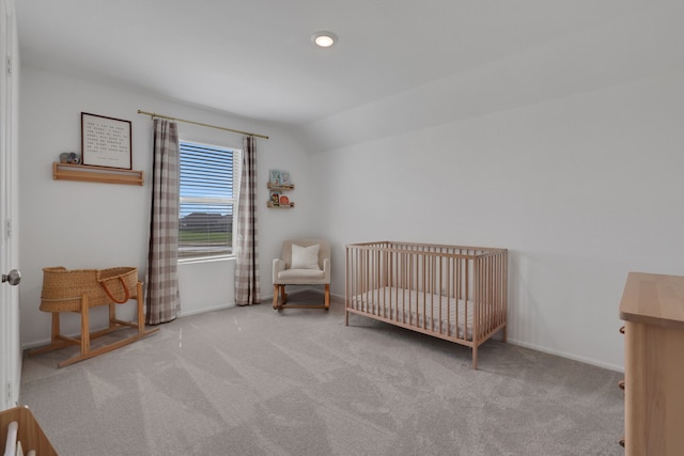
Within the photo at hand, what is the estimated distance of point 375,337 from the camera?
2.87 metres

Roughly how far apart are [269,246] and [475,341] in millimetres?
2746

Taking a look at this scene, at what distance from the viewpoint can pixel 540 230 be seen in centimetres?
258

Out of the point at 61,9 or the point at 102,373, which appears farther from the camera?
the point at 102,373

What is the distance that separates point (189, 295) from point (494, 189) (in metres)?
3.31

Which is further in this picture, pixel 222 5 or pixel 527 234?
pixel 527 234

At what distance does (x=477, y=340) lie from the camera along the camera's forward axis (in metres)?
2.33

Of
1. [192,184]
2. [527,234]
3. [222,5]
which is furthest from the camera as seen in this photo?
[192,184]

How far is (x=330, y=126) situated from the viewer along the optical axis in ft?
12.7

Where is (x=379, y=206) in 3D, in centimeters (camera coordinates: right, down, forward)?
(46, -26, 380)

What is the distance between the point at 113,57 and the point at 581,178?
11.9 ft

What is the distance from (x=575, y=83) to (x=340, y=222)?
2.79 meters

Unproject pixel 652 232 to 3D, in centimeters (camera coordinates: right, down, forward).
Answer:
(207, 3, 211)

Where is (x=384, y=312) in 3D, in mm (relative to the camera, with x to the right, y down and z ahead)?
(388, 776, 2910)

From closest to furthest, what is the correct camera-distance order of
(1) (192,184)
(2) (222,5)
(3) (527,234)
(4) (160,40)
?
(2) (222,5) < (4) (160,40) < (3) (527,234) < (1) (192,184)

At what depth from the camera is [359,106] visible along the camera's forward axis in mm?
3359

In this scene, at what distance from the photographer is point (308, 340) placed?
282 centimetres

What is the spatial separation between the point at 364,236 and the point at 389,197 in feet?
2.02

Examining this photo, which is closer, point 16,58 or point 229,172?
point 16,58

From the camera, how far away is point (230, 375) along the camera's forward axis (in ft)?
7.20

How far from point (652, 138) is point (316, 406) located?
2.76m

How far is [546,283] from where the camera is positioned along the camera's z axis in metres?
2.56

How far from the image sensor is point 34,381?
6.80 feet
